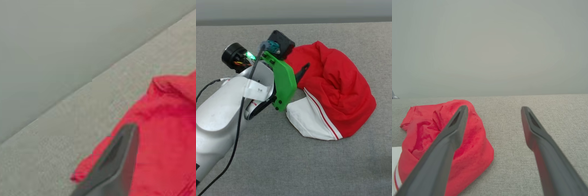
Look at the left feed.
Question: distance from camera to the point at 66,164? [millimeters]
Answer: 299mm.

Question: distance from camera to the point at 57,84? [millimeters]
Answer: 614mm.

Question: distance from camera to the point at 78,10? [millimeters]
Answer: 529mm.

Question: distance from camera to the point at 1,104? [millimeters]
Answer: 582mm.

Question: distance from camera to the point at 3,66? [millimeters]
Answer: 547mm.

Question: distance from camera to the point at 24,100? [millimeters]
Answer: 605mm.

